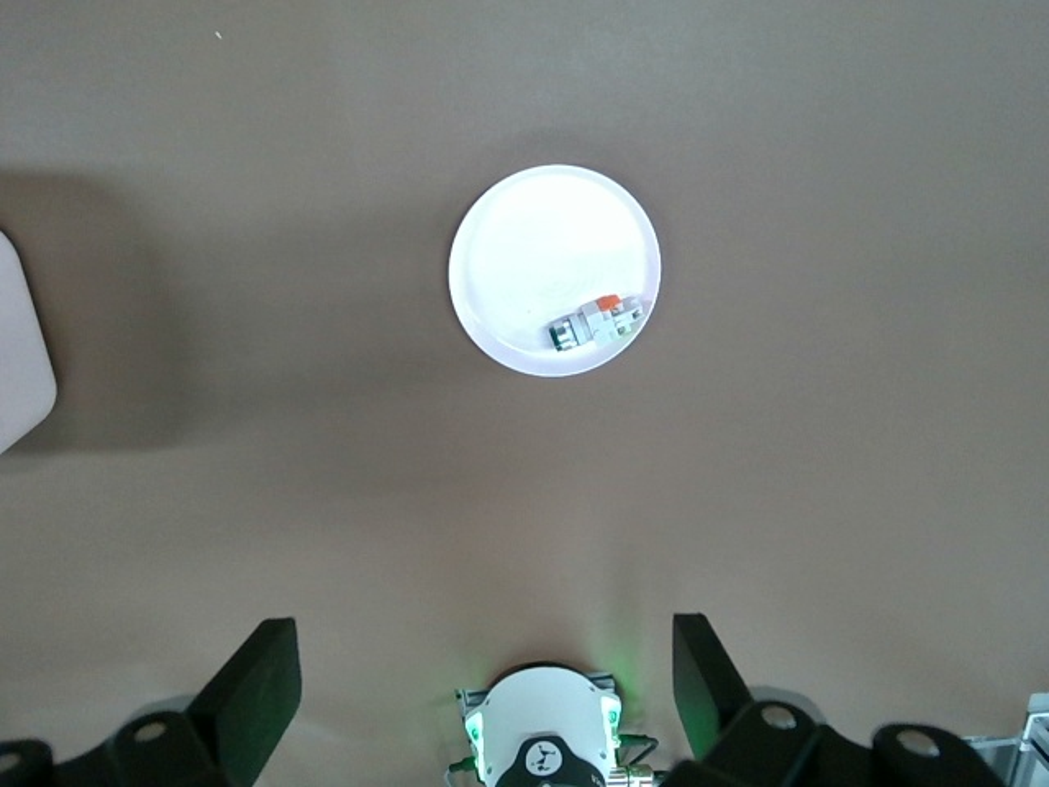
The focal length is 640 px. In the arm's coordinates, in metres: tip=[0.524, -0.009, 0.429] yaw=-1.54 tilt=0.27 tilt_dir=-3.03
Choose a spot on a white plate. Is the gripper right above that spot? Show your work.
White plate: at (554, 238)
Going straight down, the gripper lands at: (498, 279)
Error right in the image: about 0.050 m
Error up in the image: about 0.034 m
Image right, in the arm's axes = (cos(yaw), sin(yaw)) = (cos(-1.54), sin(-1.54)) = (0.031, -1.000)
Image up, in the arm's axes = (-sin(yaw), cos(yaw)) = (1.000, 0.031)
Move = error right * image right + error up * image up = 0.050 * (0.031, -1.000) + 0.034 * (1.000, 0.031) = (0.036, -0.049) m
Goal = tip + move = (0.524, -0.009) + (0.036, -0.049) = (0.560, -0.058) m
Distance to move = sqrt(0.036^2 + (-0.049)^2) = 0.061 m
Lined up (within 0.02 m)? 0.061 >= 0.02, so no
